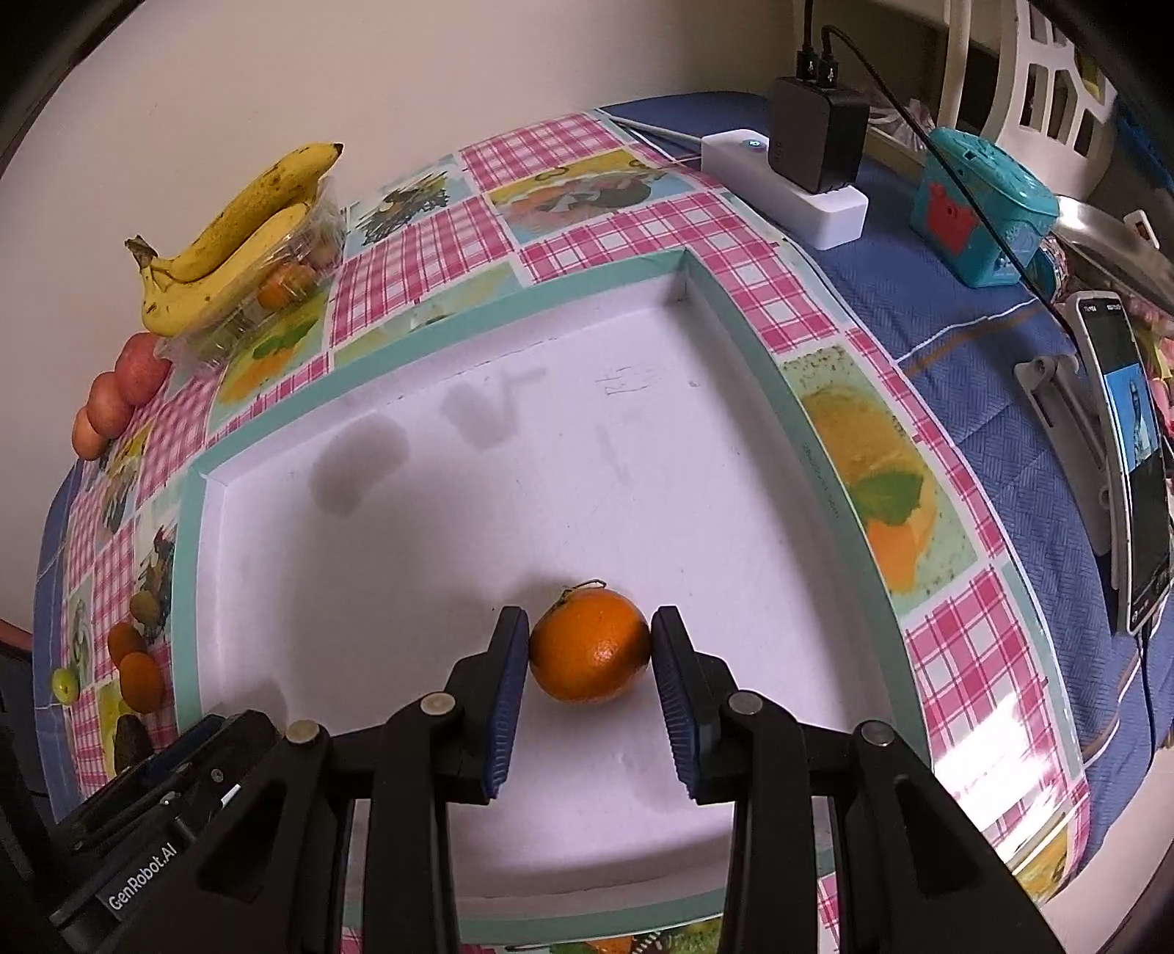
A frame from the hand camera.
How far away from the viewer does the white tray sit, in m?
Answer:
Approximately 0.176 m
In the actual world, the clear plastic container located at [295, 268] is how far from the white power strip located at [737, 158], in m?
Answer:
Approximately 0.311 m
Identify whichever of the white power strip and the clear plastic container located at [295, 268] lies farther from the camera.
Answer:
The clear plastic container
